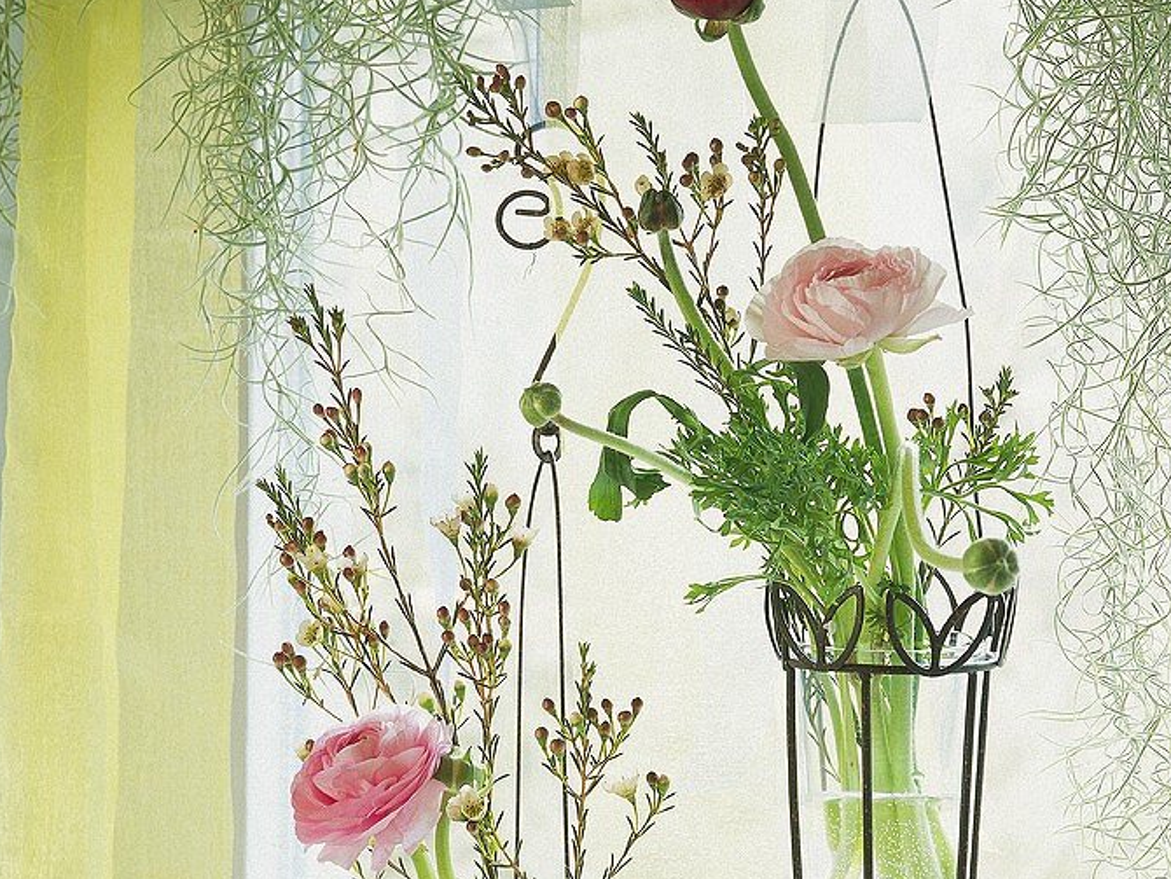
1. Do you know how wide the green flower stem at (801, 200) is?
roughly 0.6 centimeters
2. Depth to the decorative wire scrollwork at (890, 629), please.
roughly 104.8 centimeters
3. How far does the decorative wire scrollwork at (890, 629) extend at its longest?
roughly 8.5 centimeters
